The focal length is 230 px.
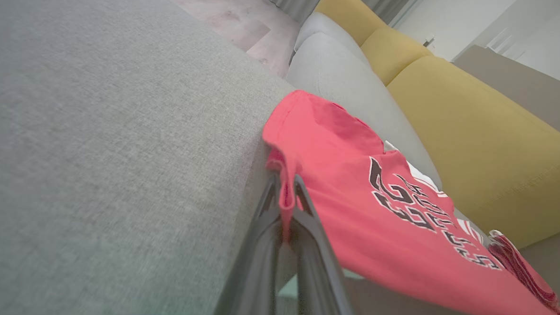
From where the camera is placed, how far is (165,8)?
12.55 inches

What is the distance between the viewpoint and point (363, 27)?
2439 millimetres

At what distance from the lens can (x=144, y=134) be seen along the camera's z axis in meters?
0.161

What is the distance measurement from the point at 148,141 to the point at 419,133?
1138mm

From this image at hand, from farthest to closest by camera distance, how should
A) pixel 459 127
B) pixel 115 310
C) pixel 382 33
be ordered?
pixel 382 33 → pixel 459 127 → pixel 115 310

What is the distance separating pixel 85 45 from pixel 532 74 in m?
1.636

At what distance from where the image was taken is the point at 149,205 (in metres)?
0.135

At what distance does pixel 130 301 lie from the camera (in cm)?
10.6

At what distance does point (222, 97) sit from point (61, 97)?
0.408ft

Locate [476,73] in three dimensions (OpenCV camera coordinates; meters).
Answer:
(1.182, -0.509, 1.354)

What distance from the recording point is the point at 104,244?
113 mm

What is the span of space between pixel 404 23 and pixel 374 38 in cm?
75.1

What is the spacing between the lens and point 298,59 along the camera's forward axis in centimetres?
107.3

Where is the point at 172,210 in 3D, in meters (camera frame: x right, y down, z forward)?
(-0.065, 0.032, 0.140)

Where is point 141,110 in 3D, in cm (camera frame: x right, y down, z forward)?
(-10.1, -3.4, 17.2)

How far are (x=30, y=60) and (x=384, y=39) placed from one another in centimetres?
241.4

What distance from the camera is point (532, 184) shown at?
23.36 inches

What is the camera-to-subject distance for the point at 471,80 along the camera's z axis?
101.3 cm

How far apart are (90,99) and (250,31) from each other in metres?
1.852

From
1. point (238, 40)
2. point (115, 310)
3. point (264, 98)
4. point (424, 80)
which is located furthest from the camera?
point (238, 40)

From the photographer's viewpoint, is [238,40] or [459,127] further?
[238,40]
